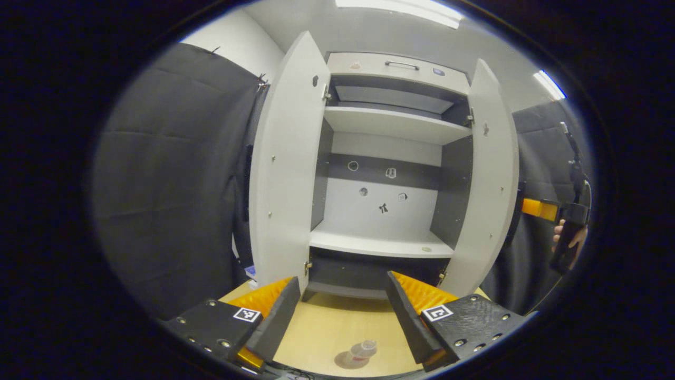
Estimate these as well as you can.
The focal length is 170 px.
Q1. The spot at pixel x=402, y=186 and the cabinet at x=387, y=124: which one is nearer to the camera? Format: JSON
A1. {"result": "cabinet at x=387, y=124"}

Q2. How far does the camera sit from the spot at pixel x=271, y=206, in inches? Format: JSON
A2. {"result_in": 10.5}

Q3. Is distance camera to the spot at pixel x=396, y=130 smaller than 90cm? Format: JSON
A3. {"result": true}

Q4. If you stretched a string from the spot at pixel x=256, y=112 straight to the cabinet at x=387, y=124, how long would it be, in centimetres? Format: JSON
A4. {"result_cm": 92.4}

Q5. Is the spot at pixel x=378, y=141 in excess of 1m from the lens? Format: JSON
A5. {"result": false}

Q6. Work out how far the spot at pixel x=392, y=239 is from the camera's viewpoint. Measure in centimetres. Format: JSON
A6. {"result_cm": 57.4}

